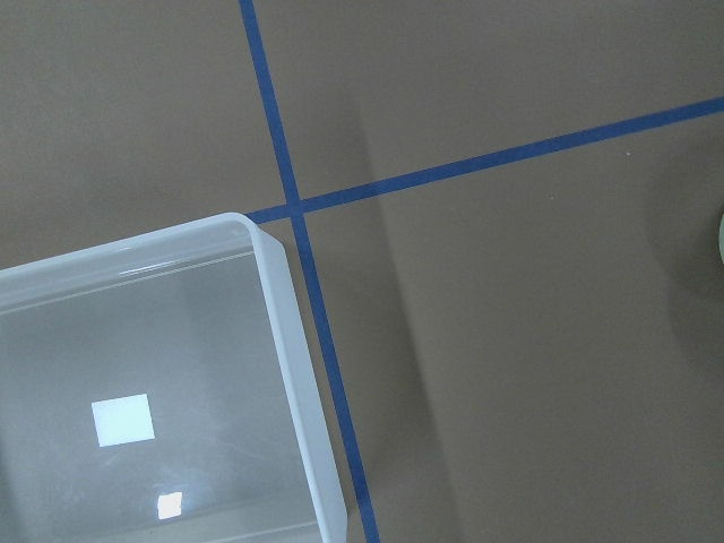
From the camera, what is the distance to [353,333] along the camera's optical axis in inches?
15.43

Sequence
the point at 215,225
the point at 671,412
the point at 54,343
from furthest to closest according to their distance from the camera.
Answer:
the point at 54,343
the point at 671,412
the point at 215,225

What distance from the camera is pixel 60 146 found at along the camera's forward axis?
0.403m

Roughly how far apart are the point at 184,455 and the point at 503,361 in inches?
9.91

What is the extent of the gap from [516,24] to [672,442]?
321mm

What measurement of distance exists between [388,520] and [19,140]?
40.5 cm

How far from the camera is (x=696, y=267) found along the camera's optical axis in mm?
372

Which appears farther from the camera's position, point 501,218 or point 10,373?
point 10,373

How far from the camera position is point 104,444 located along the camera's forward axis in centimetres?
40.8

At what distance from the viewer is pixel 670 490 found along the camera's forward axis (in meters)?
0.379

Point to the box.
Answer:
[307,397]

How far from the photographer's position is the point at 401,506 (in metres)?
0.393

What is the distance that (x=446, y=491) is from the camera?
39.1cm

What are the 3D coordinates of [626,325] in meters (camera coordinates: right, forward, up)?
(0.189, 0.377, -0.036)

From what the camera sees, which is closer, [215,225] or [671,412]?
[215,225]

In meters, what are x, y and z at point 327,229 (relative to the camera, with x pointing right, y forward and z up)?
(-0.026, 0.391, 0.034)

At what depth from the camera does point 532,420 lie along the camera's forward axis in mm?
384

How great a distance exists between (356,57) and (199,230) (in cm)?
18.2
